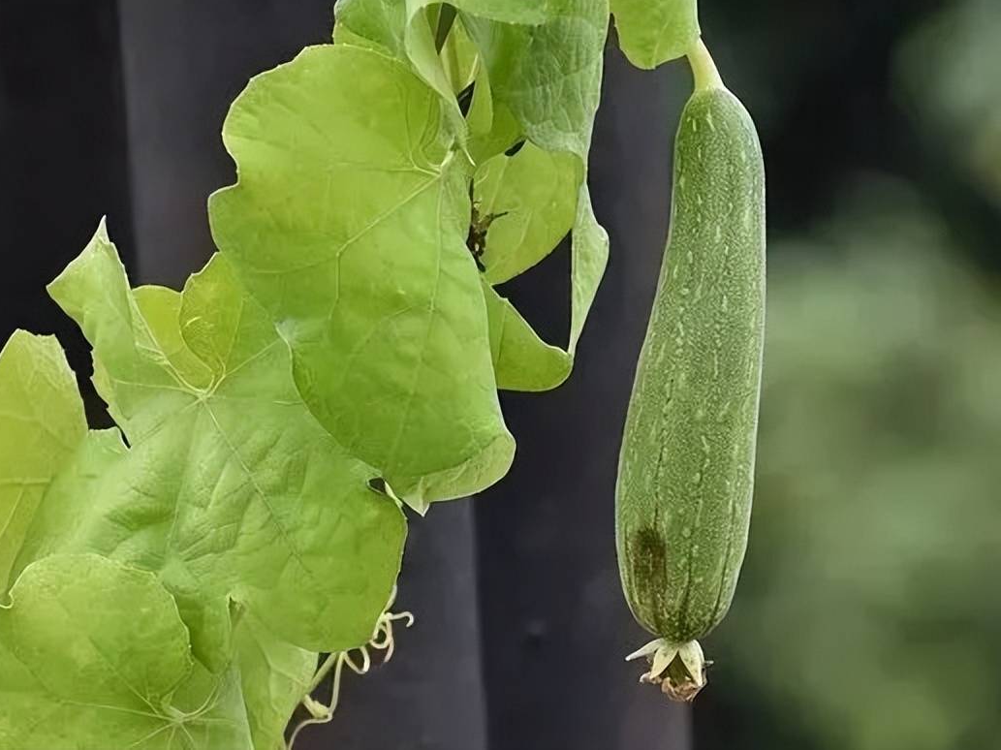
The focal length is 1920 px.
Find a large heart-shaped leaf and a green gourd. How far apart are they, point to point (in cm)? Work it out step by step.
Large heart-shaped leaf: at (367, 265), depth ≈ 55.3 cm
Green gourd: at (695, 393), depth ≈ 61.4 cm
Gap in the image plane ≈ 10.5 cm
Depth gap = 61.4 − 55.3 = 6.1 cm
Straight-line distance = √(gap in the image plane² + depth gap²) = √(10.5² + 6.1²) = 12.1 cm
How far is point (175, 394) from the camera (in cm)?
61.0
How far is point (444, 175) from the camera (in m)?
0.568
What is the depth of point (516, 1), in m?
0.544
